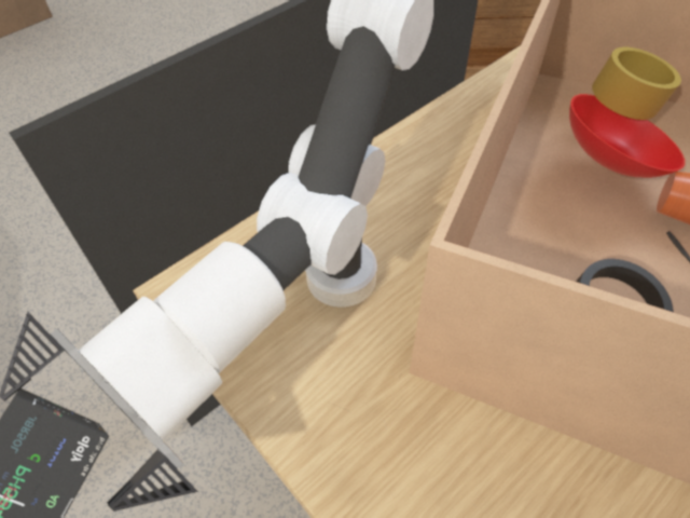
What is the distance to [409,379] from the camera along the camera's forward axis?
608 mm

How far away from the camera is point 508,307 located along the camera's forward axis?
0.456m

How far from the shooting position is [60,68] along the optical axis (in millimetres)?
2517

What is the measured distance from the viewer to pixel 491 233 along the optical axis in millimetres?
728

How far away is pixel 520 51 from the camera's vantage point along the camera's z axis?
59.7 cm

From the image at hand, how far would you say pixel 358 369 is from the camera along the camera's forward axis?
24.26 inches

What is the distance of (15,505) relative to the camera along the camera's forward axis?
1.037ft

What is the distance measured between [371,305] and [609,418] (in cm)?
27.1

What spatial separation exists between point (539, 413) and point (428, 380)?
0.114 meters

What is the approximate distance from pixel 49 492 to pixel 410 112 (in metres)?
1.134

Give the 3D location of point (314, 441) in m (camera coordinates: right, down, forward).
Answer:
(-0.031, 0.185, 0.568)

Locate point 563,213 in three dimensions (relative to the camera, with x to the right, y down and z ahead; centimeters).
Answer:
(28.6, -6.0, 74.7)

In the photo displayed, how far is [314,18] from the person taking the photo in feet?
3.065

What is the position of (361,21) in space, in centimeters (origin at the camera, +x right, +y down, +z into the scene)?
(1.4, -19.8, 46.8)

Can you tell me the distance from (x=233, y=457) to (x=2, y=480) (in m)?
1.177

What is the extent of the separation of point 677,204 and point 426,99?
72.8 cm

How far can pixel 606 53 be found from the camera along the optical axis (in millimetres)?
869
